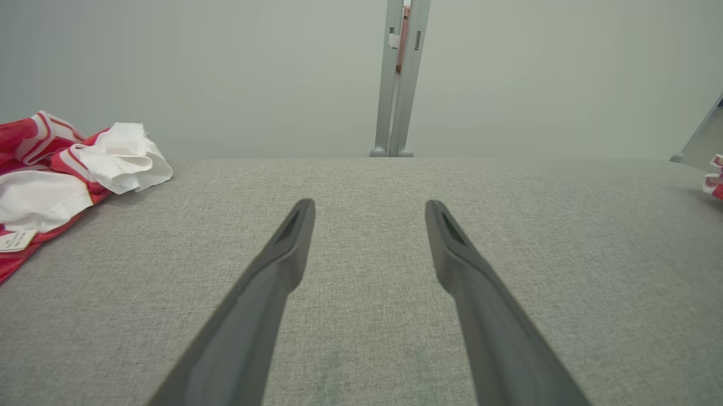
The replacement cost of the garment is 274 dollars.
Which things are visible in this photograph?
Gripper fingers, red and white fabric, grey surface, pale panels, metal post
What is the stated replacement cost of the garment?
The stated replacement cost is 274 dollars.
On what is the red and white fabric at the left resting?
The red and white fabric is resting on the grey textured surface.
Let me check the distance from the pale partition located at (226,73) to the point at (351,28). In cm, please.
26.4cm.
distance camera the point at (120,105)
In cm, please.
55.0cm.
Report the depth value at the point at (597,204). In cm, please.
29.9cm.
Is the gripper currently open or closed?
The gripper is open.
